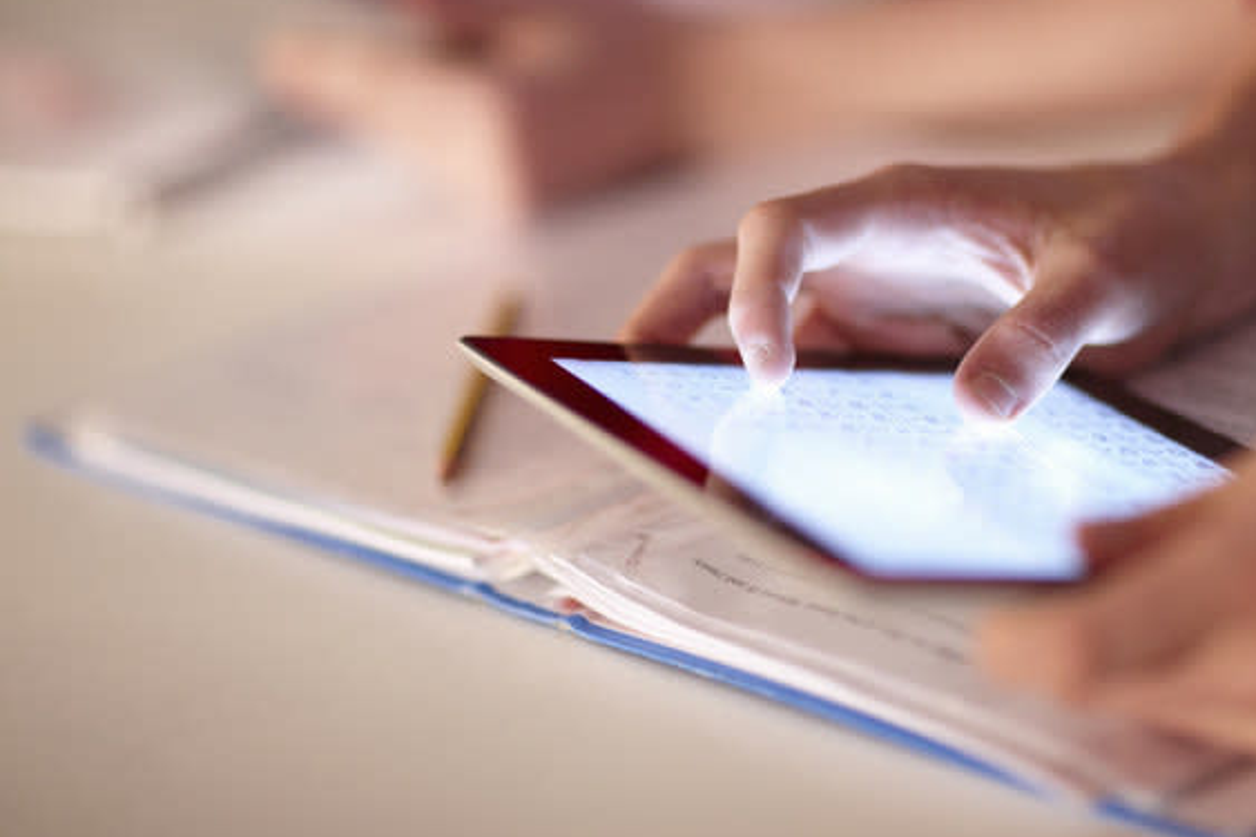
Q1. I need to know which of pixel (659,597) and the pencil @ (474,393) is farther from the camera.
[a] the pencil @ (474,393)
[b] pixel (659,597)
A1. [a]

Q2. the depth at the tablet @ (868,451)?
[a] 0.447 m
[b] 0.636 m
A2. [b]

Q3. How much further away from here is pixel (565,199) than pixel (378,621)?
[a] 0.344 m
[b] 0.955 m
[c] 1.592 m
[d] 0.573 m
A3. [a]

